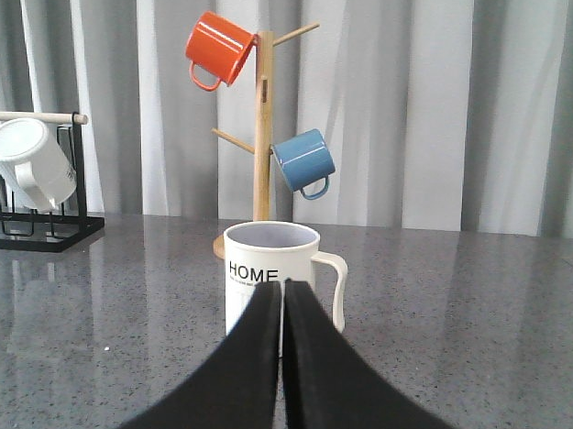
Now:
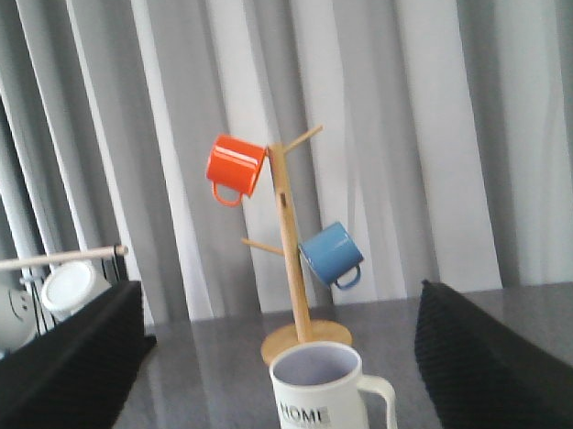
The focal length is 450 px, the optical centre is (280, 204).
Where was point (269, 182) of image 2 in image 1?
[251, 80]
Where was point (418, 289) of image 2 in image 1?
[379, 219]
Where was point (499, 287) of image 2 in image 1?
[457, 229]
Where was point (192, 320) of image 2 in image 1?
[145, 213]
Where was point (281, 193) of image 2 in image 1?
[264, 81]
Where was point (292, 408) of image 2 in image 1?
[241, 267]
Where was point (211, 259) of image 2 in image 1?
[175, 157]
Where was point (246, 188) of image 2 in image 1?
[225, 74]
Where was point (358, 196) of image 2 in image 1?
[338, 115]
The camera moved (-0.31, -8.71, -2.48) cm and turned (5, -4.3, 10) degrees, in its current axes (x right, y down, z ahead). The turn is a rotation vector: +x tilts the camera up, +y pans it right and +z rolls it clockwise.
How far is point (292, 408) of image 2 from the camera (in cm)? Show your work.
Same point in image 1: (241, 267)
Lens distortion: small
Corrected for the turn = (241, 267) rotated by (-5, 4.3, -10) degrees = (289, 310)
Shift in y = 310 - 408 = -98 px
Pixels from centre = 310 - 204 = 106 px
Depth = (focal length * move down - pixels from centre * move ahead) / shift = (450 * (-8.71) - 106 * (-2.48)) / (-98) = (-3919.5 - (-262.88)) / (-98) = -3656.62 / (-98) = 37.3 cm
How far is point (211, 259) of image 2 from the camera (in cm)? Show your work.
Same point in image 1: (175, 157)
Lens distortion: small
Corrected for the turn = (175, 157) rotated by (-5, 4.3, -10) degrees = (207, 212)
Shift in y = 212 - 259 = -47 px
Pixels from centre = 212 - 204 = 8 px
Depth = (focal length * move down - pixels from centre * move ahead) / shift = (450 * (-8.71) - 8 * (-2.48)) / (-47) = (-3919.5 - (-19.84)) / (-47) = -3899.66 / (-47) = 83.0 cm
